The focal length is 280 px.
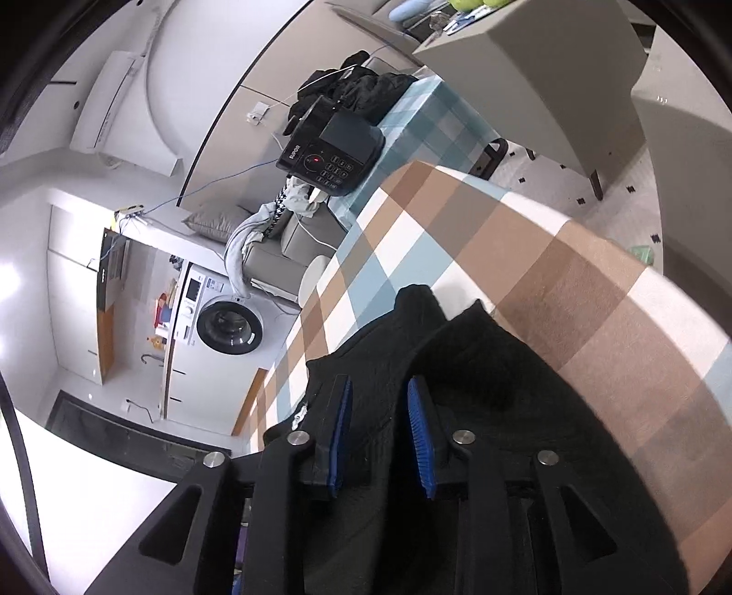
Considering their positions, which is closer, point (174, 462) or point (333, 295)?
point (333, 295)

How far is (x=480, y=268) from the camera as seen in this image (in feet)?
0.711

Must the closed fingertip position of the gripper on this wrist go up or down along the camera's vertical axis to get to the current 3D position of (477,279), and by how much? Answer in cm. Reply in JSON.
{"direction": "up", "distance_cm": 6.4}

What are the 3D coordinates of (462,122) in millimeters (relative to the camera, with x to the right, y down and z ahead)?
(287, -636, 746)

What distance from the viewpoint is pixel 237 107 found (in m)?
1.765

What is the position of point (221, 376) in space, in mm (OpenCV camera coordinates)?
(-1508, 618, 2376)

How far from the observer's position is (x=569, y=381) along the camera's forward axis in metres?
0.130

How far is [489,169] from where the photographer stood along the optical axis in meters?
0.879

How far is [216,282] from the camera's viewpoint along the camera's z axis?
182.1 cm

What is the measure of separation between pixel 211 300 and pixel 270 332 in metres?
0.575

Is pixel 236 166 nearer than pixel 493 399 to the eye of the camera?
No

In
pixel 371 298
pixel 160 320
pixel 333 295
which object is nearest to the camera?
pixel 371 298

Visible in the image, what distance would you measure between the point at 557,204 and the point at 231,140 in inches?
100.63

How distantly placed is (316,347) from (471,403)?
323mm

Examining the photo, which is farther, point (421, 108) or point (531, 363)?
point (421, 108)

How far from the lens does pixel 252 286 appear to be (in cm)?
169.4

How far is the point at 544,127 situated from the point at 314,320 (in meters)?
0.619

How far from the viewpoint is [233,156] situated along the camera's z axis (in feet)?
6.541

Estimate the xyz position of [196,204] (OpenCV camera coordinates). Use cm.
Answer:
(-168.0, -101.3, 207.0)

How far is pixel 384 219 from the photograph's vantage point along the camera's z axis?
386 mm

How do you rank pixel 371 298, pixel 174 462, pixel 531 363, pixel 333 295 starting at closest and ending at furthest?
pixel 531 363 < pixel 371 298 < pixel 333 295 < pixel 174 462

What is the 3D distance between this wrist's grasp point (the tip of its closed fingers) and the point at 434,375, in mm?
38

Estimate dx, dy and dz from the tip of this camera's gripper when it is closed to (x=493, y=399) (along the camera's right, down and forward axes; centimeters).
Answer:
(6.5, 1.3, 1.4)

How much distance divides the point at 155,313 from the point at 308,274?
2.002 meters

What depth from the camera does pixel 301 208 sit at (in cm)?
147.0

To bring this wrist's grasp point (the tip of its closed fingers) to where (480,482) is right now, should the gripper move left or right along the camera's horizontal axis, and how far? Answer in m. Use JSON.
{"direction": "right", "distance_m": 0.026}

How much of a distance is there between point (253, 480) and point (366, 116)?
1.218 m
